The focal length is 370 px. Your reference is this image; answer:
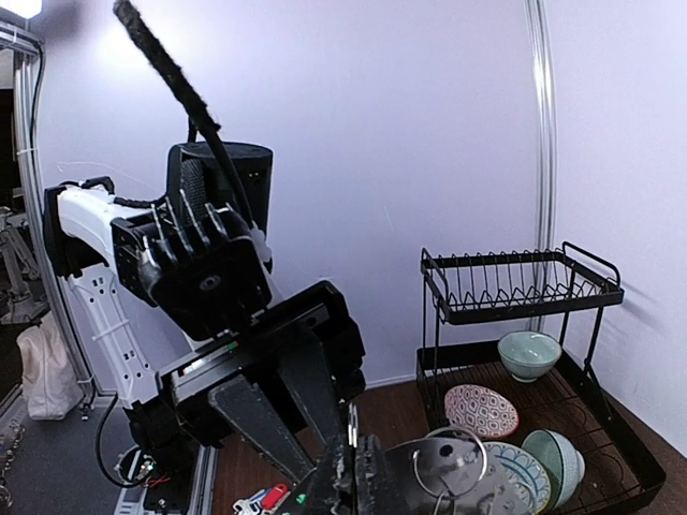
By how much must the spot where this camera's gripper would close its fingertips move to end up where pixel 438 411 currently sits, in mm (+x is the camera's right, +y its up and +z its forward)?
(131, -177, 399)

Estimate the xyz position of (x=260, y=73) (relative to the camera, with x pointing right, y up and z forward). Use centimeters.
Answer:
(-14.6, 30.0, 54.5)

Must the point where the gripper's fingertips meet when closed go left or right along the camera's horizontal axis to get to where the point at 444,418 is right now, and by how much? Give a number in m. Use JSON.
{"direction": "right", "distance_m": 0.135}

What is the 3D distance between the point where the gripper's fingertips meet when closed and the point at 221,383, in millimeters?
76

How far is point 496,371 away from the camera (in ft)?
2.106

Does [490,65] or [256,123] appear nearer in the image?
[256,123]

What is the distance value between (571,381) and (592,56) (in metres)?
0.594

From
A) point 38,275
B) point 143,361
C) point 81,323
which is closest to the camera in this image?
point 143,361

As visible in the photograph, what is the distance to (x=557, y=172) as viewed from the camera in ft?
2.185

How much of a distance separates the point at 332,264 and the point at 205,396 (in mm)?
519

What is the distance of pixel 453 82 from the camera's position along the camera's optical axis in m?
0.606

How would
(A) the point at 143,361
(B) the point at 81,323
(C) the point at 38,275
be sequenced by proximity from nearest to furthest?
1. (A) the point at 143,361
2. (B) the point at 81,323
3. (C) the point at 38,275

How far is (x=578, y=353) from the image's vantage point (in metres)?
0.624

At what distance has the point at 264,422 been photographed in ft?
0.436

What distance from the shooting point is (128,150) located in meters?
0.535

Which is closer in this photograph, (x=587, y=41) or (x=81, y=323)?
(x=587, y=41)

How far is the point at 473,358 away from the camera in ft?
2.182

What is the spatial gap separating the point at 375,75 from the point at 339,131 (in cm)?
11.9

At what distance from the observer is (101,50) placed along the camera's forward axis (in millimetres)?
470

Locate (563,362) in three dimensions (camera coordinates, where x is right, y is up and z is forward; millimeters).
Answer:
(404, -204, 582)

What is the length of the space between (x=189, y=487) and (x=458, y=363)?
0.528 m

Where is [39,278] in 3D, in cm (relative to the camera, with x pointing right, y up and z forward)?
(-106.3, -8.5, 93.7)

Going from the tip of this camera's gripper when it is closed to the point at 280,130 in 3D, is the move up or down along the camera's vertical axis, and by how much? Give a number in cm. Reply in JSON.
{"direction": "up", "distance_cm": 26.1}

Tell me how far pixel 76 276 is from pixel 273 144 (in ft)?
1.213

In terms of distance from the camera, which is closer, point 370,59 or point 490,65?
point 370,59

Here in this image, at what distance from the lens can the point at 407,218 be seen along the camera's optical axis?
2.170ft

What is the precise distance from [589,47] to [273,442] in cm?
74.7
